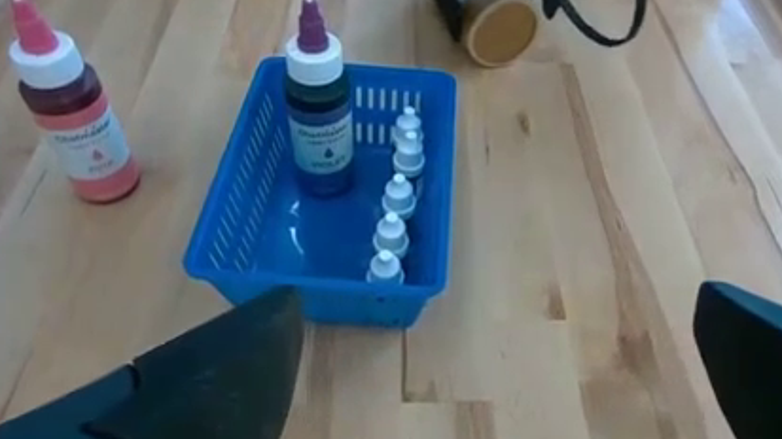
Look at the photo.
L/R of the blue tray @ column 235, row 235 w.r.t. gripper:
left
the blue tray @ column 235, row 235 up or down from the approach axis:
down
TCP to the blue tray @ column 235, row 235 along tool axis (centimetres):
18.7
